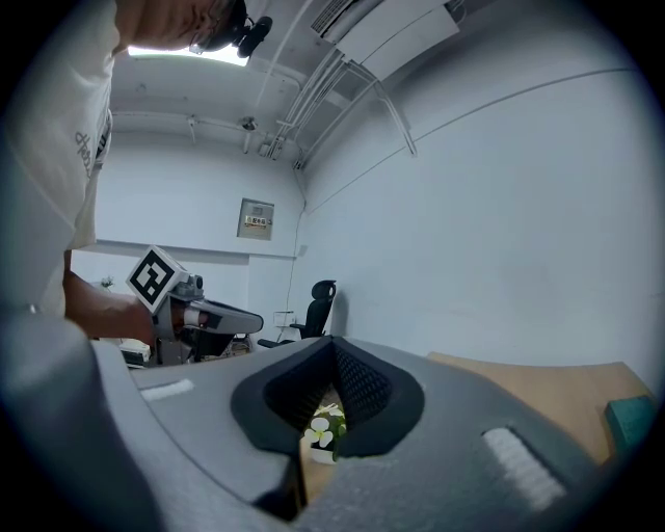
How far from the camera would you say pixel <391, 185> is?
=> about 41.3 inches
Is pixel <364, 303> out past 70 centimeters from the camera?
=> yes
